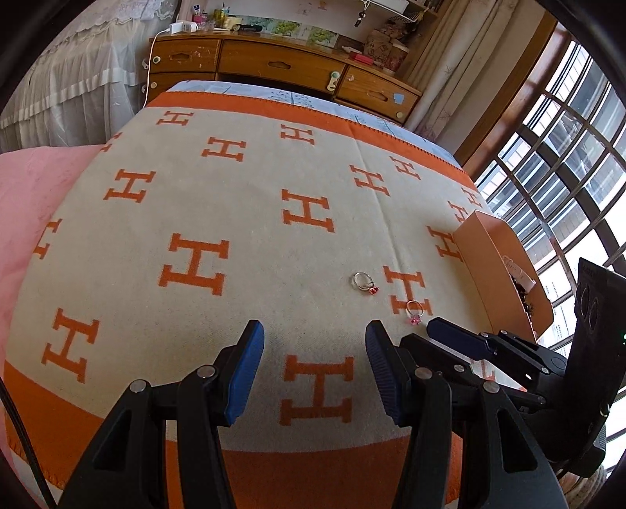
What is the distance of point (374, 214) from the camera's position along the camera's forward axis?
0.240m

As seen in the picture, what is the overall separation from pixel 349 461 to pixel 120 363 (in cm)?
15.3

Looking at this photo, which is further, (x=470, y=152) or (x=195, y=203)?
(x=470, y=152)

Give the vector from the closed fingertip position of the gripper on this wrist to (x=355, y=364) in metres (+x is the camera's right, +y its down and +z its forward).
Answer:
(0.030, 0.031, 0.020)

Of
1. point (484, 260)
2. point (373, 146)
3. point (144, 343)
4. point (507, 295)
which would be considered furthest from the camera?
point (373, 146)

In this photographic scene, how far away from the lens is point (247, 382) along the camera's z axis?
0.085 meters

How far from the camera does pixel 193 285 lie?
14.6cm

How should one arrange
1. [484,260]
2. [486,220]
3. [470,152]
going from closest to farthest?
[484,260] → [486,220] → [470,152]

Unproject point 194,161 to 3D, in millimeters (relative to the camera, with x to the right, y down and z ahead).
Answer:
(-118, -106, 207)

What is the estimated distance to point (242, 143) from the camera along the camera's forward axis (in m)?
0.245

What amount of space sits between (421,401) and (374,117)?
0.546 metres

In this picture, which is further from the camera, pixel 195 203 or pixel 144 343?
pixel 195 203

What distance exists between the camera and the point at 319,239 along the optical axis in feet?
0.652

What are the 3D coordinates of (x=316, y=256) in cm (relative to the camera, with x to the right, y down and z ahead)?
(0.4, -0.8, 18.9)

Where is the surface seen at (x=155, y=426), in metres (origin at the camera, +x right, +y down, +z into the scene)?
(-0.051, 0.053, 0.053)

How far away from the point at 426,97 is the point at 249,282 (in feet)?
3.512

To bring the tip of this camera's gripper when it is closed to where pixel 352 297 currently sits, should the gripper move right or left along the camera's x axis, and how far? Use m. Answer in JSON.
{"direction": "right", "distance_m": 0.031}

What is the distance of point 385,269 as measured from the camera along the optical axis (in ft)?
0.666

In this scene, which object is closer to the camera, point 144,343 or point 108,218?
point 144,343

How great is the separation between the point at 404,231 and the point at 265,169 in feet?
0.524

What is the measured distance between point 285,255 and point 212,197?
0.084 meters

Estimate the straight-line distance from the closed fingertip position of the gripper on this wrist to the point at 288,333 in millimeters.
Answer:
25

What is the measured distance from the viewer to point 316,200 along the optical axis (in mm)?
224

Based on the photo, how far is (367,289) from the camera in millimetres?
185

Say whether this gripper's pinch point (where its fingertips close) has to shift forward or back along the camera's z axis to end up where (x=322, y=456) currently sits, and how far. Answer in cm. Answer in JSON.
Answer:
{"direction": "back", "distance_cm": 2.0}

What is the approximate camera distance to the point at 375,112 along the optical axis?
855 mm

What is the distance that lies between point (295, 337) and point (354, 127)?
36.8cm
